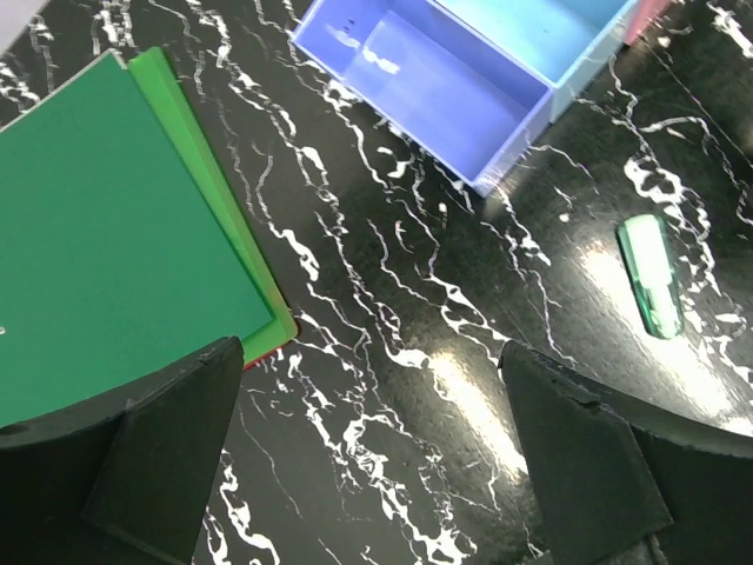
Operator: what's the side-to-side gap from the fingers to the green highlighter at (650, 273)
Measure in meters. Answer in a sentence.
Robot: The left-right offset of the green highlighter at (650, 273) with respect to the end effector is 0.185 m to the right.
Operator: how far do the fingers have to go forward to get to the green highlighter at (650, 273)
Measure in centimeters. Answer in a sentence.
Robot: The approach depth from the fingertips to the green highlighter at (650, 273) is about 12.5 cm.
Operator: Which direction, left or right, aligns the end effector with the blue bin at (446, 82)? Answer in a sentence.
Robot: Measured against the claw, the blue bin at (446, 82) lies right.
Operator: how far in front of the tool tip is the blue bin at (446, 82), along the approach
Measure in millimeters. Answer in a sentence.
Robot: Along the tool axis, the blue bin at (446, 82) sits beyond the tool tip by 270 mm.
